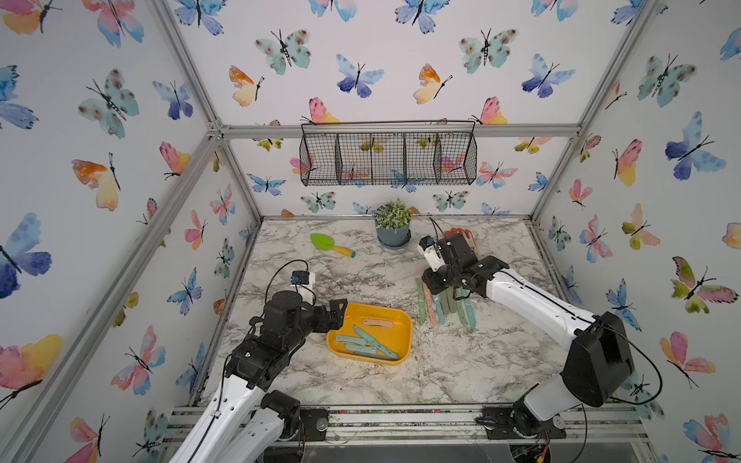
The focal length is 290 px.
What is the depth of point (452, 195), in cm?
121.8
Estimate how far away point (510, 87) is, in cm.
87.9
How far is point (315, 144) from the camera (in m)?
0.972
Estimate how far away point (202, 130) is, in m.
0.915
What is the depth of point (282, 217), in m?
1.267
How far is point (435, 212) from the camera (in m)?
1.271
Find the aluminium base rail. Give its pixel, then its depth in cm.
(349, 424), 76.6 cm
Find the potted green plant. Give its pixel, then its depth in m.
(393, 218), 1.012 m
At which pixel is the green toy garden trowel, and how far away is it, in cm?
(324, 242), 115.5 cm
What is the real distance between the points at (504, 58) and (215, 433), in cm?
107.3
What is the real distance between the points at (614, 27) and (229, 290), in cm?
140.7
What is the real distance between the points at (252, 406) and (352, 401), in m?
0.373
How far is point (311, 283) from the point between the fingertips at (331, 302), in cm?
11.3
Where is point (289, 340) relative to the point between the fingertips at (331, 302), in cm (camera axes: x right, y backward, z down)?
-5.0, 18.2, 4.0
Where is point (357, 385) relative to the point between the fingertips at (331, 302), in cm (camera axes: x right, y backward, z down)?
6.2, -6.7, 24.7
